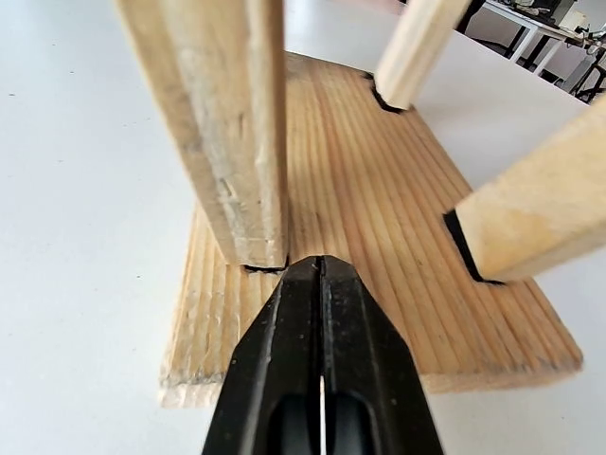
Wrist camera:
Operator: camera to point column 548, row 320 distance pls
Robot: 11.7 centimetres
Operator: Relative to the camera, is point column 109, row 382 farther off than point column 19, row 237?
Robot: no
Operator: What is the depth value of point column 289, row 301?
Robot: 6.9 centimetres
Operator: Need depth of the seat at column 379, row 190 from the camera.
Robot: 15.2 centimetres
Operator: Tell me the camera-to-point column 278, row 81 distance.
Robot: 6.7 centimetres
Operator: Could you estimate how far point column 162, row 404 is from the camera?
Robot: 8.6 centimetres
